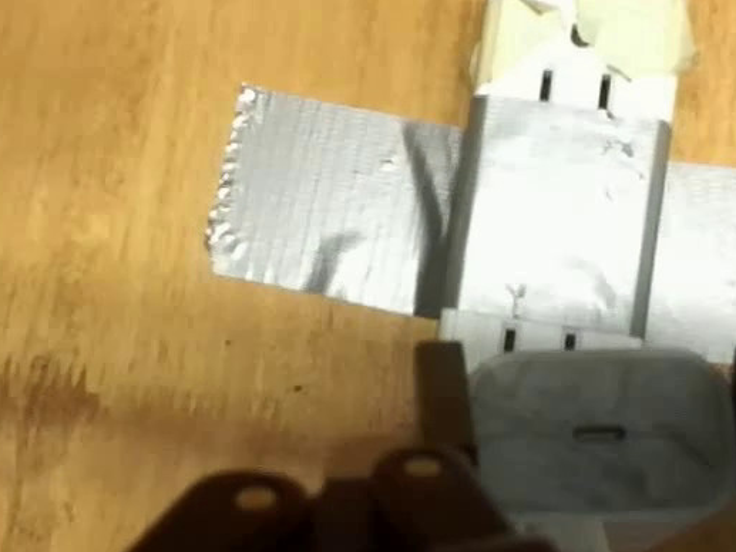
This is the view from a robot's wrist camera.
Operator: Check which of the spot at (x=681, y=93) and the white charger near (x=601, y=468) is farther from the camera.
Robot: the spot at (x=681, y=93)
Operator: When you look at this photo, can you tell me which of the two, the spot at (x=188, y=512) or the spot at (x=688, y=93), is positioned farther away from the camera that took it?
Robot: the spot at (x=688, y=93)
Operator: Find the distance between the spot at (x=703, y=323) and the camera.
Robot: around 24.8 cm
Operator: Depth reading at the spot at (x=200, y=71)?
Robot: around 27.4 cm
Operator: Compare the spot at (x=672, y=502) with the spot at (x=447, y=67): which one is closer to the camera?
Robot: the spot at (x=672, y=502)
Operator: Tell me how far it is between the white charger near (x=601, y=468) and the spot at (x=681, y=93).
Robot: around 13.2 cm
